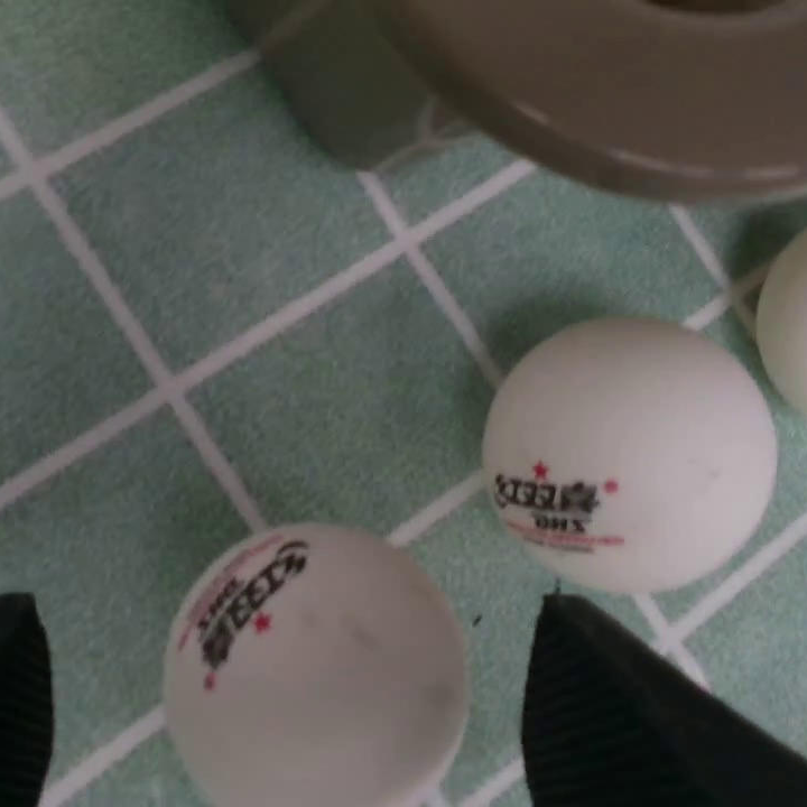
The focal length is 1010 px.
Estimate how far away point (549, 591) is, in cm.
16.6
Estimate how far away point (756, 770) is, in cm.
7.9
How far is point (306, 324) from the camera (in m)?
0.164
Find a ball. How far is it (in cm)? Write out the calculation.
Position in the image: (631, 444)
Endpoints: (483, 455), (777, 455)
Apparent size = 777 - 483 = 294 px
Real size: about 4.0 cm
Depth = focal length * real size / apparent size = 1010 * 4.0 / 294 = 13.7 cm
